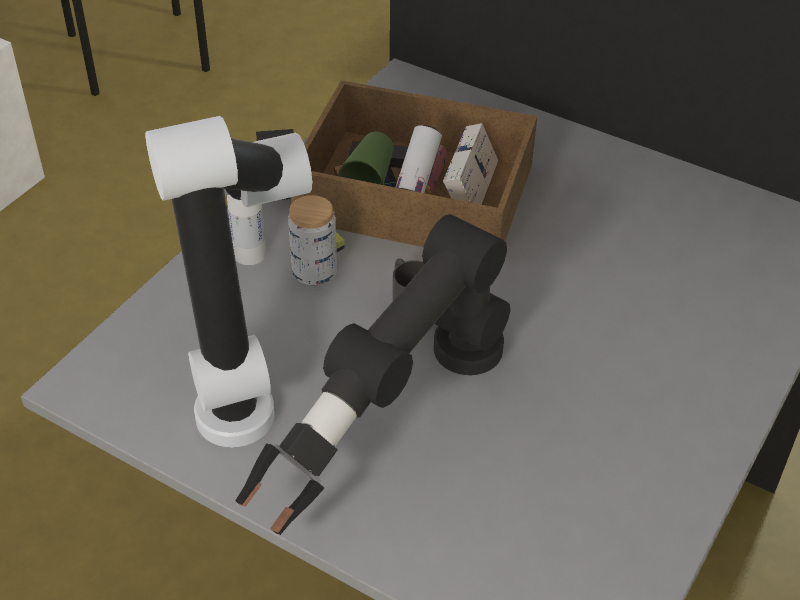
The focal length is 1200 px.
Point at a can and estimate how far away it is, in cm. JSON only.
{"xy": [419, 158], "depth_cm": 219.0}
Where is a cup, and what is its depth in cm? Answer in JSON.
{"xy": [369, 159], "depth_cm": 222.6}
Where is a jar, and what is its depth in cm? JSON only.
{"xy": [312, 240], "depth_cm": 207.4}
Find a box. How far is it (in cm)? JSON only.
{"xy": [471, 166], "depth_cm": 227.3}
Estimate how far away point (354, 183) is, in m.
2.175
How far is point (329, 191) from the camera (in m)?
2.205
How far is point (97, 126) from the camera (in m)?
3.876
